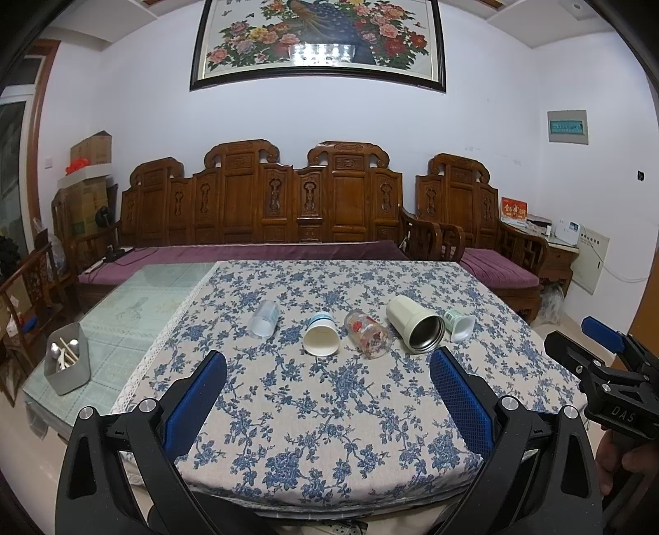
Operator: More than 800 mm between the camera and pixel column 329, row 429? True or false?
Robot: False
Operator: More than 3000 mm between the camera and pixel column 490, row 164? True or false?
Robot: False
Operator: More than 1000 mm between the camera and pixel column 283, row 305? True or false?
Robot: False
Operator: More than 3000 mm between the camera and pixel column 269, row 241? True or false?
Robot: False
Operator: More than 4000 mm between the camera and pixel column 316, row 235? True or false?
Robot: False
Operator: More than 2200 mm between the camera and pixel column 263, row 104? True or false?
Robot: False
